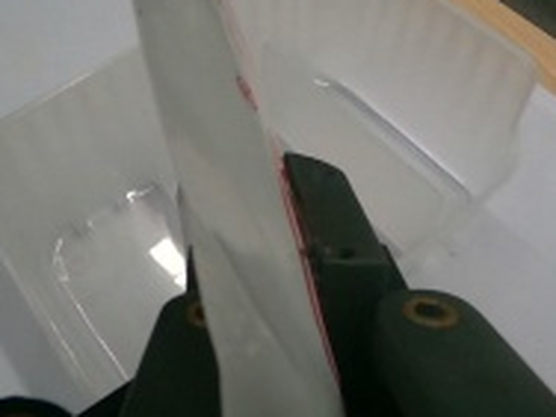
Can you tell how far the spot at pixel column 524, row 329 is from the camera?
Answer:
32.4 centimetres
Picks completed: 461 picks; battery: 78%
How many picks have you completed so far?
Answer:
I have completed 461 picks so far.
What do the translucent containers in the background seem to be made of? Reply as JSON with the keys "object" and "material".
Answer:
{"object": "translucent containers", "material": "plastic"}
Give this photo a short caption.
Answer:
Gripper holding a pale item over bins
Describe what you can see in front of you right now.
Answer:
My dark gripper fingers are closed around a pale, flat item with red markings along one edge. Behind it are translucent plastic containers resting on a white surface. A bit of wood-coloured edge shows in the top right corner.
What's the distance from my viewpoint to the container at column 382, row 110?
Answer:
38.4 centimetres
